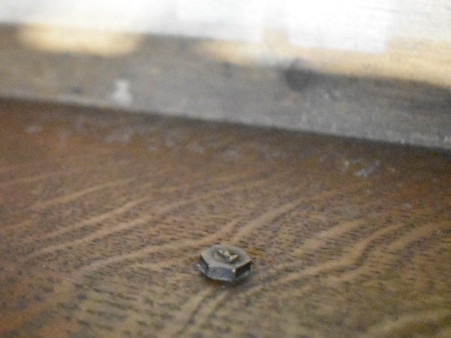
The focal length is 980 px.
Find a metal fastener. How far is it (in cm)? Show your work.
Pixel: (224, 264)
Opposite edges: (199, 261), (249, 266)
Apparent size = √((249 − 199)² + (266 − 261)²) = 50 px
Actual size ≈ 1.2 cm
Distance = focal length × actual size ÷ apparent size = 980 × 1.2 ÷ 50 = 23.5 cm
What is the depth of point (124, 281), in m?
0.23
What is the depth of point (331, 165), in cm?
29.2
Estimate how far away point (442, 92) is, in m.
0.29
